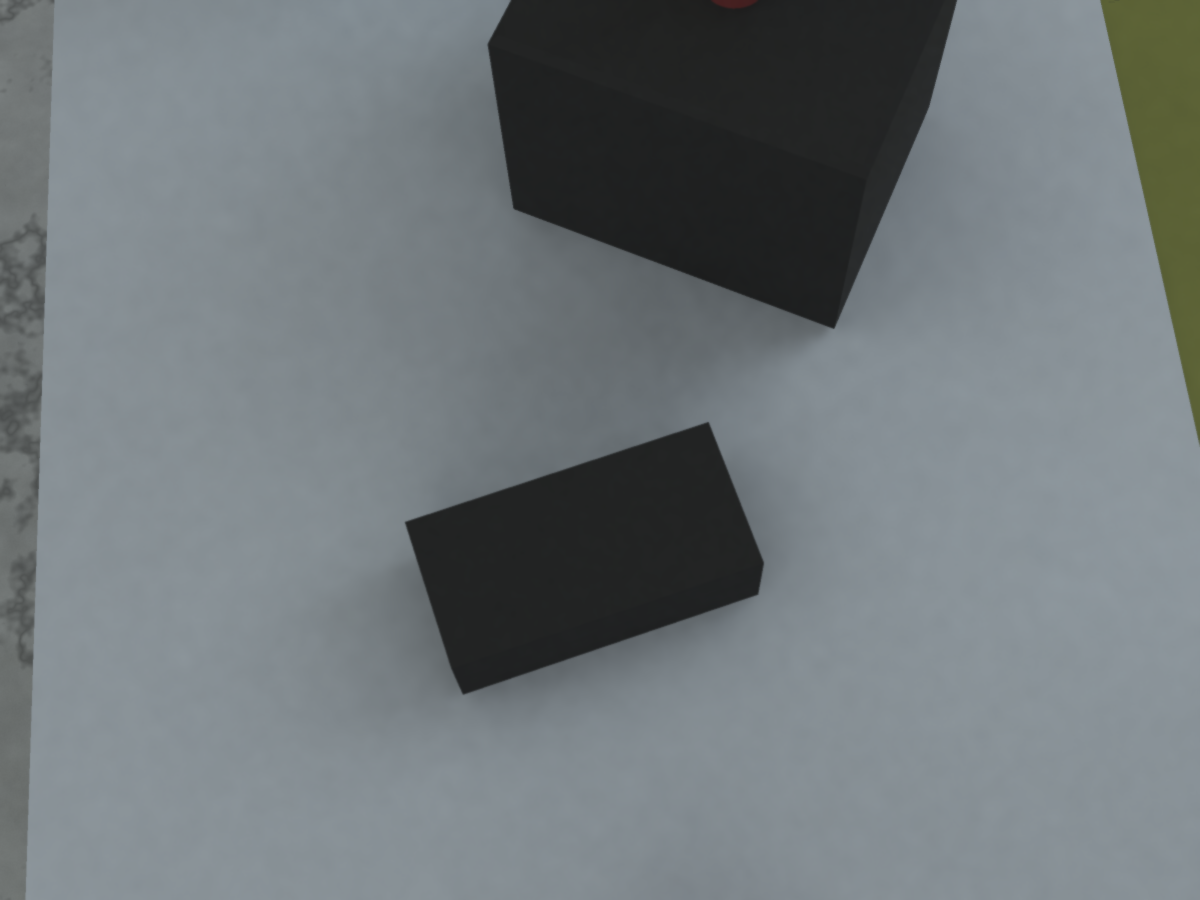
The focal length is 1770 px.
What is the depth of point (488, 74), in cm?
50.0
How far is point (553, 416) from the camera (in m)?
0.462
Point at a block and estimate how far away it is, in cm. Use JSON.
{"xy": [586, 557], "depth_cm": 42.0}
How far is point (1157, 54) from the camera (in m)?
0.499
